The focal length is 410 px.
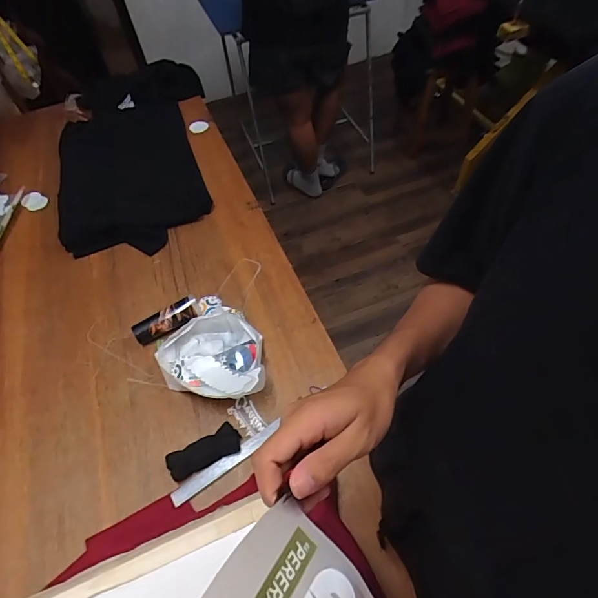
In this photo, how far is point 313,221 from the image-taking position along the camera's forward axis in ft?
6.967

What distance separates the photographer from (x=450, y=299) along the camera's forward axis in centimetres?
41.8

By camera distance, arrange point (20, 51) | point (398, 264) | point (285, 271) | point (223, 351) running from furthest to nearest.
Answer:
point (398, 264) > point (20, 51) > point (285, 271) > point (223, 351)

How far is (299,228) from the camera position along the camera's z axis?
2.105 metres

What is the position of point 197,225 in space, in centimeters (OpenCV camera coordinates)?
(-26.3, -19.1, 105.0)

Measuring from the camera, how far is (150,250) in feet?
3.317

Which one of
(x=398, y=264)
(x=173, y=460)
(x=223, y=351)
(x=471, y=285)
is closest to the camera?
(x=471, y=285)

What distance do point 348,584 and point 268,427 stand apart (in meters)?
0.524

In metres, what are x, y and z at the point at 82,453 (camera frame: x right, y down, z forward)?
(-0.399, 0.284, 0.748)

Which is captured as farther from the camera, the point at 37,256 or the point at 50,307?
the point at 37,256

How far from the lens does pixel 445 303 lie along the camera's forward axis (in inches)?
16.41

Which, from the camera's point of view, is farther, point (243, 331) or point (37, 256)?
point (37, 256)

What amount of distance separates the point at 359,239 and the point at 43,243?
1.414 metres

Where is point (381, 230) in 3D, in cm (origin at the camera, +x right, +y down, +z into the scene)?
(43.4, -36.2, 213.9)

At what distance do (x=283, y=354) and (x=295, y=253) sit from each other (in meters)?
1.227

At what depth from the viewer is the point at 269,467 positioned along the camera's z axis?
0.259 m

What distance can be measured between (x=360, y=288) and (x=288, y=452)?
164.2 cm

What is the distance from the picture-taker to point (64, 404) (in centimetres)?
80.3

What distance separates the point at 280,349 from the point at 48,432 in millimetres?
468

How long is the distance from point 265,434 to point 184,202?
3.240 feet

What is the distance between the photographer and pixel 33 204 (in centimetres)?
113.6

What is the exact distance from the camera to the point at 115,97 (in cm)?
132.5

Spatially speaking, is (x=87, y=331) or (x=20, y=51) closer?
(x=87, y=331)
